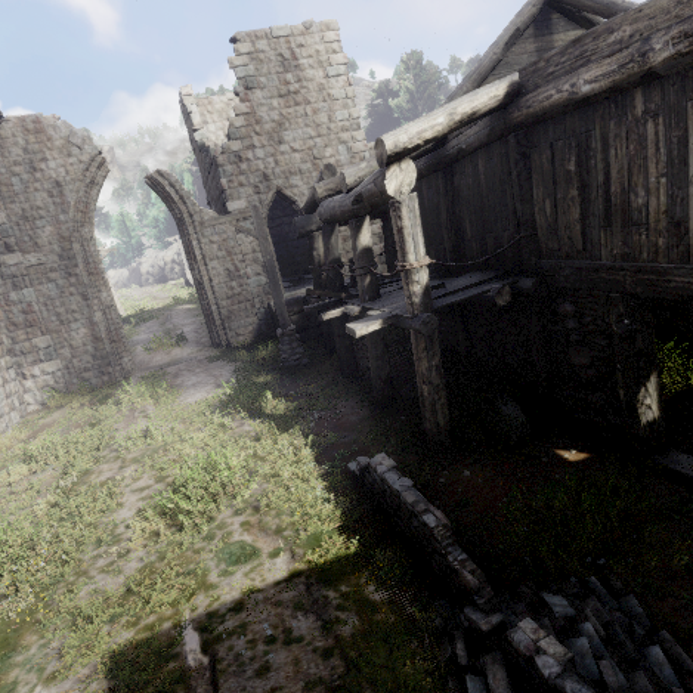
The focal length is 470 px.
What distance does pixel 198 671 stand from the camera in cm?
481

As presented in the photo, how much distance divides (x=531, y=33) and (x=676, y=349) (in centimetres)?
904

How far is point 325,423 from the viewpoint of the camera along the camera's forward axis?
9.68 m

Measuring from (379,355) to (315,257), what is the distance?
4.96 meters

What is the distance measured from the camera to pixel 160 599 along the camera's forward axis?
5828 mm

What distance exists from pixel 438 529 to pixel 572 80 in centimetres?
585

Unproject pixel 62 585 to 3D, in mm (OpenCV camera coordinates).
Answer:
(-3986, 3344, 6488)

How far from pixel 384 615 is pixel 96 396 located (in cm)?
1353

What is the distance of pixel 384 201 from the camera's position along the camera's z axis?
7.52m

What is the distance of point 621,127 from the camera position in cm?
589

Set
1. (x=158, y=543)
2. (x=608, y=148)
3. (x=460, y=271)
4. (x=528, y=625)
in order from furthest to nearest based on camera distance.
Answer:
(x=460, y=271)
(x=158, y=543)
(x=608, y=148)
(x=528, y=625)

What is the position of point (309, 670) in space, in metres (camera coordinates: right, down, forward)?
(-0.36, 3.06, 4.57)

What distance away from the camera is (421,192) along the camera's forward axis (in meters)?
11.0

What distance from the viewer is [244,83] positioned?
55.8 ft

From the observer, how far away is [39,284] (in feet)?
49.9

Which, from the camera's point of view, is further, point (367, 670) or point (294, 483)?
point (294, 483)

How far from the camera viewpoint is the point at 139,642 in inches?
208

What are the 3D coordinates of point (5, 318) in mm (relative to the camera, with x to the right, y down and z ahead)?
(-11201, -931, 14789)

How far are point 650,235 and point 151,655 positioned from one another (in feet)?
24.4

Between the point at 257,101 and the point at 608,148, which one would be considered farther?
the point at 257,101

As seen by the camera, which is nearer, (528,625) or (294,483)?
(528,625)

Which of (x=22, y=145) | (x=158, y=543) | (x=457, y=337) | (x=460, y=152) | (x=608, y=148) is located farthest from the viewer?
(x=22, y=145)

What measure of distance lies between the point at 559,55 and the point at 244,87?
13719 mm
